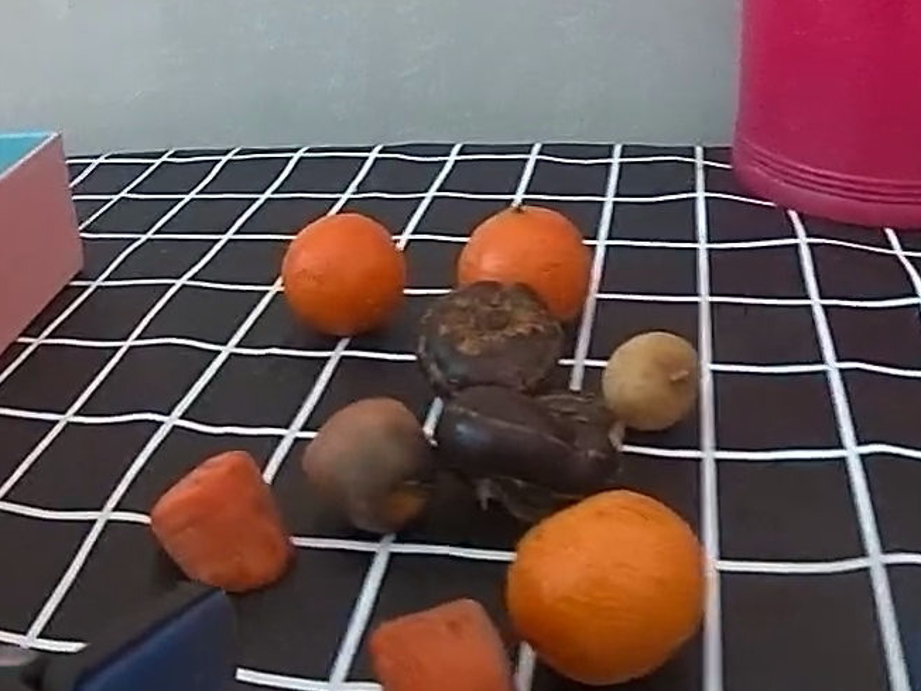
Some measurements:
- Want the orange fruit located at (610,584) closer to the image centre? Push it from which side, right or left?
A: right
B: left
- A
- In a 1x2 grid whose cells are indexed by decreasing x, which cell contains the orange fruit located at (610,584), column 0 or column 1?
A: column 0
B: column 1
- A
